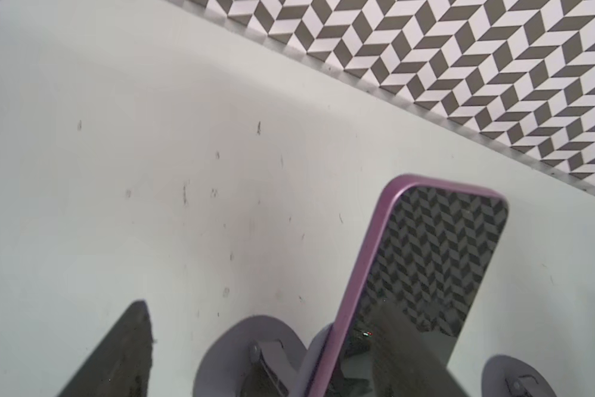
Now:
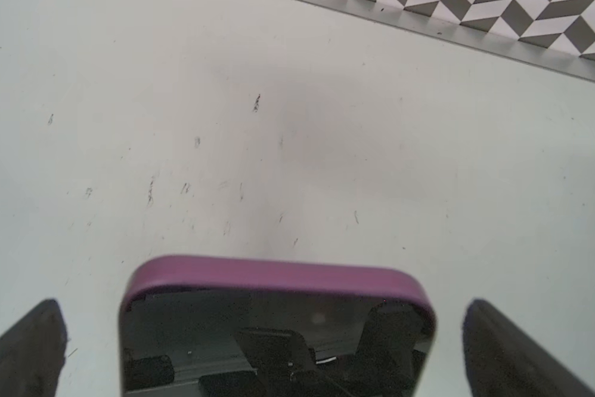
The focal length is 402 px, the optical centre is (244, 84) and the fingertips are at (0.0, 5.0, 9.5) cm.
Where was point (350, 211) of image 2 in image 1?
[336, 214]
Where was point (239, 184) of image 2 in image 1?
[255, 192]
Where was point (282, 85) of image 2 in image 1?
[276, 116]
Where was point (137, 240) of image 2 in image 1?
[177, 236]
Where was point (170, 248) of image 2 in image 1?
[209, 241]
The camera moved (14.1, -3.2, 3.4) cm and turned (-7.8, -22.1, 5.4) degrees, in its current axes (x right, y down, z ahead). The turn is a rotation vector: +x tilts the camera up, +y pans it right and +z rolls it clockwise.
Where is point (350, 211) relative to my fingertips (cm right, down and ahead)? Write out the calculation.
Same point in image 1: (336, 214)
Lens distortion: small
Corrected for the turn = (336, 214) rotated by (7.8, 22.1, -5.4) degrees = (530, 155)
Shift in x = 530 − 350 = 180 px
Pixels from centre = 530 − 244 = 286 px
Depth = (focal length × move right − pixels from centre × move ahead) ÷ shift = (402 × 14.1 − 286 × 3.4) ÷ 180 = (5668.2 − 972.4) ÷ 180 = 4695.8 ÷ 180 = 26.1 cm
Right of the camera ≈ 6.8 cm
Down from the camera ≈ 7.6 cm
From the fingertips = (right, down, depth) − fingertips = (6.8, 7.6, 26.1) − (0.0, 5.0, 9.5) = (6.8, 2.6, 16.6) cm
Between the fingers? no
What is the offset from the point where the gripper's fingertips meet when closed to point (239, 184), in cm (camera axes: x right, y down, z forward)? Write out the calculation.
Same point in image 1: (255, 192)
Lens distortion: small
Corrected for the turn = (255, 192) rotated by (7.8, 22.1, -5.4) degrees = (426, 132)
Shift in x = 426 − 239 = 187 px
Pixels from centre = 426 − 244 = 182 px
Depth = (focal length × move right − pixels from centre × move ahead) ÷ shift = (402 × 14.1 − 182 × 3.4) ÷ 187 = (5668.2 − 618.8) ÷ 187 = 5049.4 ÷ 187 = 27.0 cm
Right of the camera ≈ -0.4 cm
Down from the camera ≈ 6.3 cm
From the fingertips = (right, down, depth) − fingertips = (-0.4, 6.3, 27.0) − (0.0, 5.0, 9.5) = (-0.4, 1.3, 17.5) cm
Between the fingers? no
